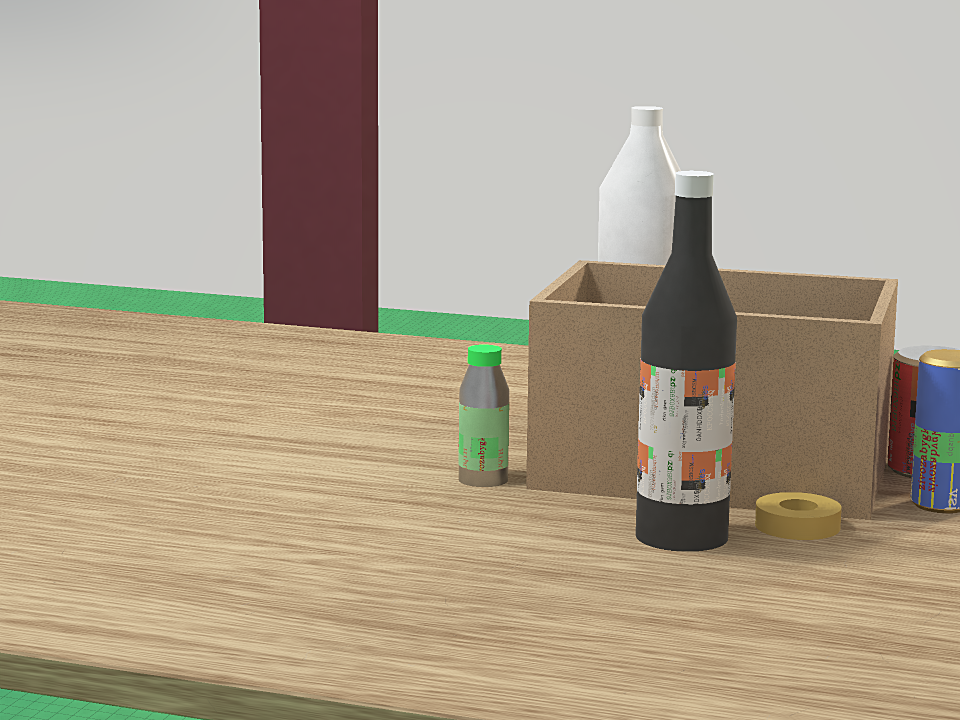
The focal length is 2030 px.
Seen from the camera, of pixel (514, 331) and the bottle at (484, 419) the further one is pixel (514, 331).
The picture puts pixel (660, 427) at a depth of 1.62 m.
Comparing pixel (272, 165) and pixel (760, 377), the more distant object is pixel (272, 165).
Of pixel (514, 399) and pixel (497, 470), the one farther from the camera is pixel (514, 399).
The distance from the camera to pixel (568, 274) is 1.88 m.
